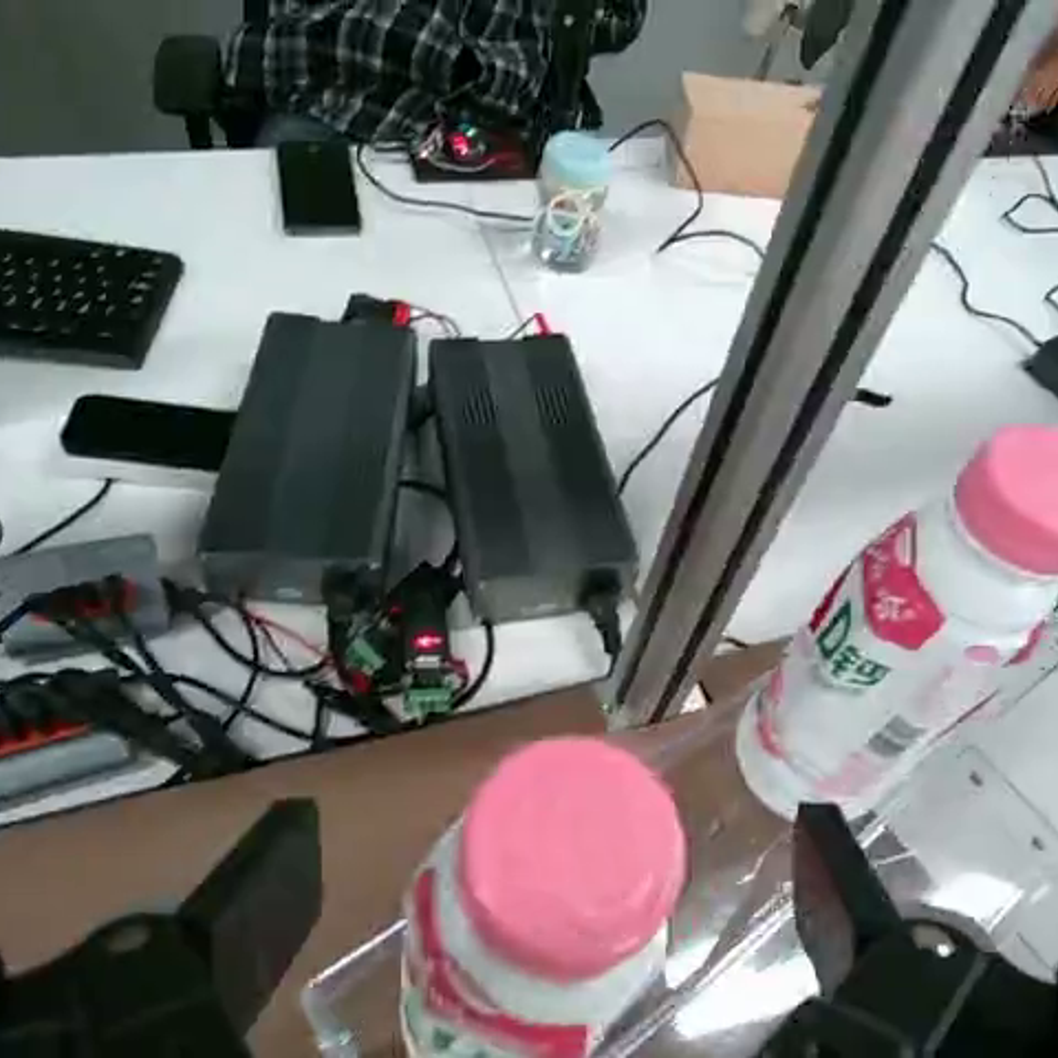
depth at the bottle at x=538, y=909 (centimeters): 13.8
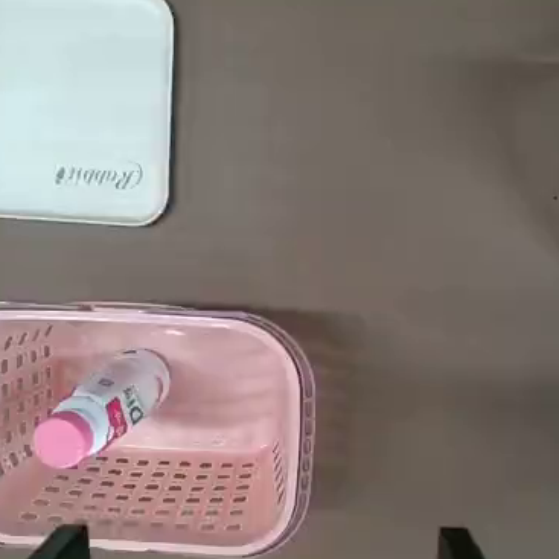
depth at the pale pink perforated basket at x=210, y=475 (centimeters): 59.2
